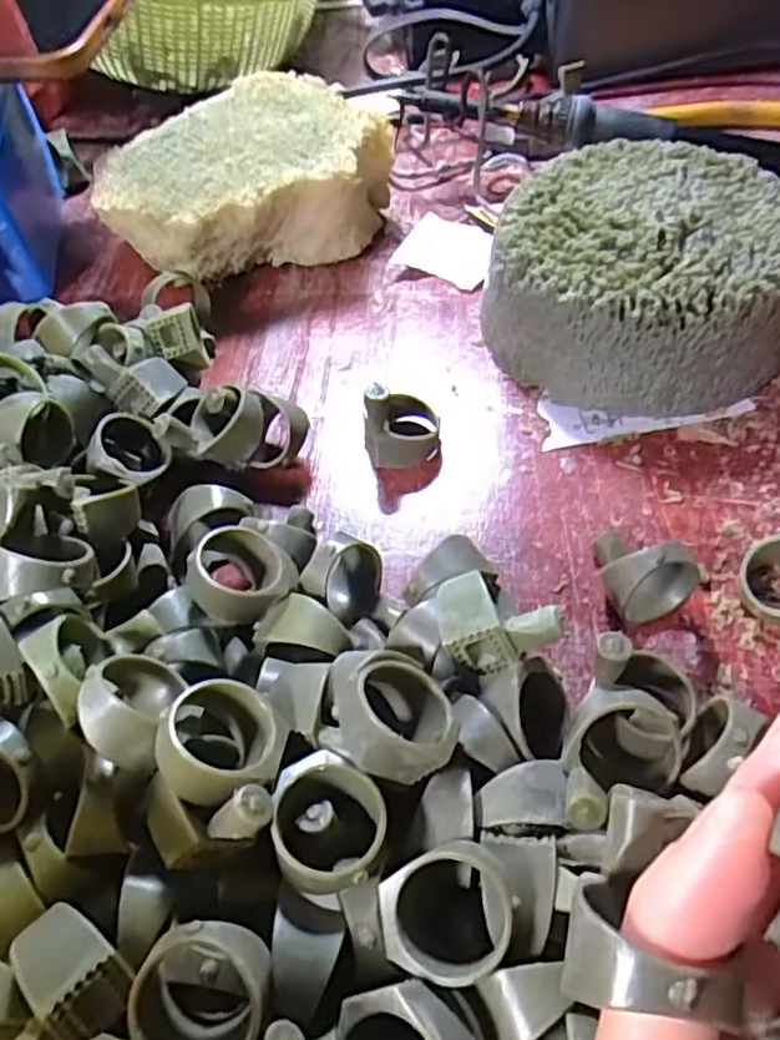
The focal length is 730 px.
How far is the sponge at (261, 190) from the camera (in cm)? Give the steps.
Edge pixels: (90, 198), (395, 154)
True size ≈ 13.6 cm
Apparent size = √((395 − 90)² + (198 − 154)²) = 308 px
Distance = focal length × true size ÷ apparent size = 730 × 13.6 ÷ 308 = 32.2 cm
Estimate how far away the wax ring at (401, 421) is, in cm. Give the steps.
Edge pixels: (378, 384), (378, 470)
True size ≈ 2.9 cm
Apparent size = 470 − 384 = 86 px
Distance = focal length × true size ÷ apparent size = 730 × 2.9 ÷ 86 = 24.6 cm
